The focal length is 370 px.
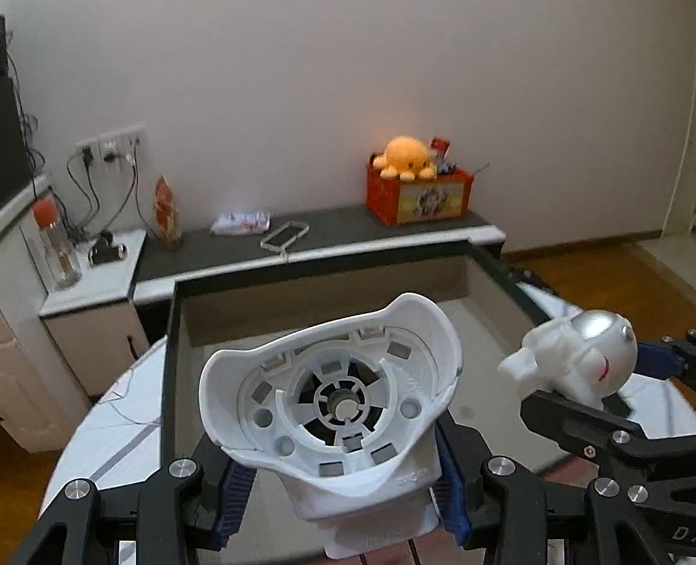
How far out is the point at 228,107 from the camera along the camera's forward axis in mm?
1028

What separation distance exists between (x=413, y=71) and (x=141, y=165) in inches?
38.21

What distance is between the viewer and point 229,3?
84.0 centimetres

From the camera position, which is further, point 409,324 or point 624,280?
point 624,280

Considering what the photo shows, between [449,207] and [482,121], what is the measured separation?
1.460 ft

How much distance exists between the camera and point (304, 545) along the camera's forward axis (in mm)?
172

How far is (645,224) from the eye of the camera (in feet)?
7.12

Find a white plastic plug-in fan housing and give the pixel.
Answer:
(331, 404)

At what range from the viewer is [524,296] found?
286 millimetres

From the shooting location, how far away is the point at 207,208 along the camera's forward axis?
3.885 ft

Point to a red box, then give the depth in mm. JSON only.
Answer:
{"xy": [416, 184], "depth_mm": 1153}

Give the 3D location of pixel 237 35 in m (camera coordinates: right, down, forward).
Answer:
(-0.326, -0.753, 0.907)

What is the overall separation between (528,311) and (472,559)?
0.640 feet

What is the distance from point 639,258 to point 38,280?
10.247 feet

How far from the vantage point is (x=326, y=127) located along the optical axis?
1.17 m

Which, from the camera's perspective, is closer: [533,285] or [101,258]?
[101,258]

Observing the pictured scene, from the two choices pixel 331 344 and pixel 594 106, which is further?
pixel 594 106

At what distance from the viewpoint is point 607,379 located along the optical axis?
0.13 meters

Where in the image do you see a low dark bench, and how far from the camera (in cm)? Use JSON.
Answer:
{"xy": [322, 235], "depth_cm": 115.2}

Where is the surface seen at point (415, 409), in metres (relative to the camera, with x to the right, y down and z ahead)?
(0.016, 0.030, 0.084)

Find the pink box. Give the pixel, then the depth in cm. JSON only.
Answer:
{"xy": [202, 338], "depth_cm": 30.6}
